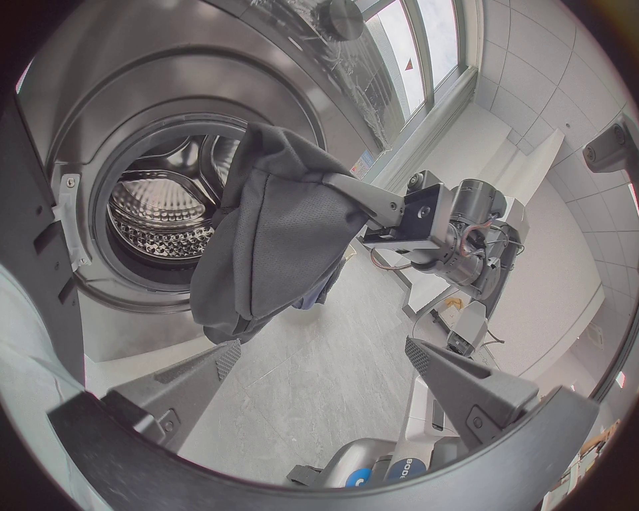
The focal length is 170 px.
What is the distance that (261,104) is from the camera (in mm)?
153

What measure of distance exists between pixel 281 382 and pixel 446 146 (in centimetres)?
283.1

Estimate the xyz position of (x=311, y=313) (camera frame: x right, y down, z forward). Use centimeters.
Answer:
(-4.4, 31.6, 90.9)

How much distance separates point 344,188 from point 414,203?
58mm

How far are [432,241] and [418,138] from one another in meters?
2.050

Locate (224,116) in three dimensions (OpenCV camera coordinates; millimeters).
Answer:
(-100, -147, 137)

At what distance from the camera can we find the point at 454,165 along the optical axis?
1.691 m

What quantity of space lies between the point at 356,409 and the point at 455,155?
271.5 centimetres

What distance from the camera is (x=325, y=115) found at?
0.201 m

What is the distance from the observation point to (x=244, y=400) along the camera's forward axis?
0.417 m

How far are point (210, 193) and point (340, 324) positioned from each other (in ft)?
3.029

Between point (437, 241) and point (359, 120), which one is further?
point (359, 120)

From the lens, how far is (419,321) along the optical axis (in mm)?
1791

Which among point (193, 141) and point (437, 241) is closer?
point (437, 241)

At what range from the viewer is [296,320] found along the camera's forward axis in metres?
0.807

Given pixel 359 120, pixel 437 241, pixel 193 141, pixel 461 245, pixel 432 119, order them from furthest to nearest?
pixel 432 119 > pixel 193 141 > pixel 359 120 > pixel 461 245 > pixel 437 241

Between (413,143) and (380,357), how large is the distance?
1.974 metres

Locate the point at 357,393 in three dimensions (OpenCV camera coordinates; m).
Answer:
(0.182, 0.654, 0.672)

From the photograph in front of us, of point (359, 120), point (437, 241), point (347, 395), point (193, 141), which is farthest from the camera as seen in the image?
point (347, 395)

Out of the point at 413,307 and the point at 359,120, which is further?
the point at 413,307

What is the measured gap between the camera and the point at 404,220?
0.125 m

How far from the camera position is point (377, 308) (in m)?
1.412

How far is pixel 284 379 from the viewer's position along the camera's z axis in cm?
55.3
